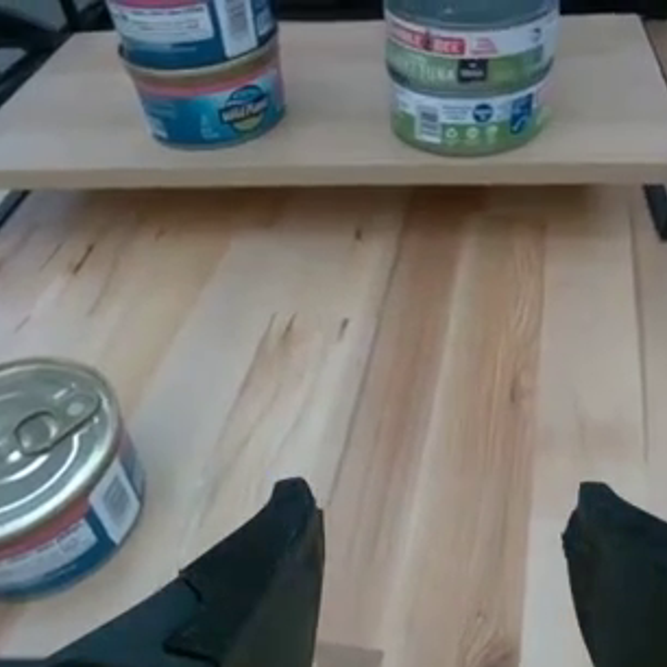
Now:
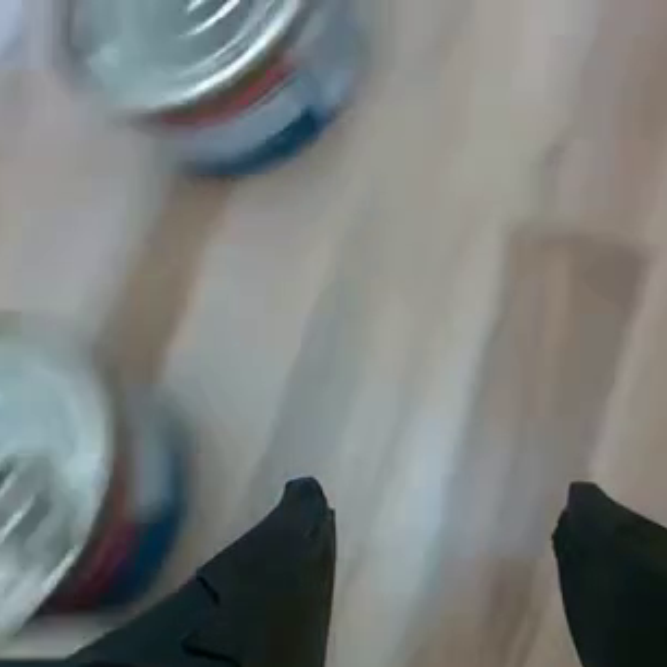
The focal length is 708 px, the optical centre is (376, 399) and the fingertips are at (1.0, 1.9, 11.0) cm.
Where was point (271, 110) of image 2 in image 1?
[67, 543]
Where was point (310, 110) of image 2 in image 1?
[106, 537]
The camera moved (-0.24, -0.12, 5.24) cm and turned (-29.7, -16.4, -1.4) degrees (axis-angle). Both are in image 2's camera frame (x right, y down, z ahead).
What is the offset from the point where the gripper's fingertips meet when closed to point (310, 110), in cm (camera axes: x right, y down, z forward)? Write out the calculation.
Match in image 1: (106, 537)
Lens distortion: too large to triangulate
Depth ≈ 22.1 cm
Right of the camera = (x - centre x) · depth / focal length = (310 - 376) · 22.1 / 708 = -2.1 cm
Down from the camera = (y - centre y) · depth / focal length = (110 - 399) · 22.1 / 708 = -9.0 cm
Offset = (right, down, depth) - fingertips = (-2.1, -9.0, 22.1) - (1.0, 1.9, 11.0) = (-3.1, -10.9, 11.1) cm
Would the fingertips close on that exact spot? no
